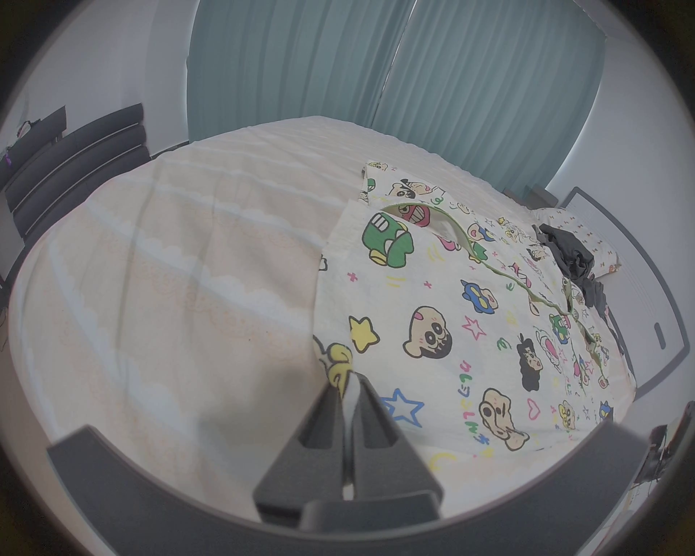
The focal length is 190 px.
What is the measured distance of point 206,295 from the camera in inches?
3.86

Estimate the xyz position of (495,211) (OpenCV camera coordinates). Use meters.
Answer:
(0.464, -0.208, 0.471)

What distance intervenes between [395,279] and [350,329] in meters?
0.059

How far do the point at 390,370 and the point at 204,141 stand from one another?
527mm

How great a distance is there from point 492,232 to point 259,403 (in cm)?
44.9

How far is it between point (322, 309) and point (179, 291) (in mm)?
92

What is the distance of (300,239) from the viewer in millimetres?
153

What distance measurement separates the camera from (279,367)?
0.085m

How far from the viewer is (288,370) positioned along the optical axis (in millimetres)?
85

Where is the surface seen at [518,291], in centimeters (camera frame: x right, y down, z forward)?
(23.0, 1.8, 19.4)

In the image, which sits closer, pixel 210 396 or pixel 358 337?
pixel 210 396

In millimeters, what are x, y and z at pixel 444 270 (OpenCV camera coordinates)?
(96, -7, 170)

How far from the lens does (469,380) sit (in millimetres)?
102

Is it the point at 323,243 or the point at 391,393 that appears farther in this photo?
the point at 323,243

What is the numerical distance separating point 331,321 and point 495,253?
0.924 feet

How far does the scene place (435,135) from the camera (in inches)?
42.66

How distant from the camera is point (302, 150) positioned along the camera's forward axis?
0.326 m

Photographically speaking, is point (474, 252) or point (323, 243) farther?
point (474, 252)

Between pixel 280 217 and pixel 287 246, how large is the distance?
0.139 feet

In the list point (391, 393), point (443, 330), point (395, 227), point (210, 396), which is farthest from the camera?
point (395, 227)

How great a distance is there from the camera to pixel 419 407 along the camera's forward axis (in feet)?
0.281

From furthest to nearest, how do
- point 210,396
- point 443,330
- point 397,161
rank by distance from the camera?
point 397,161 → point 443,330 → point 210,396

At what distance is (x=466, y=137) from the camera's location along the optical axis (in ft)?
3.407
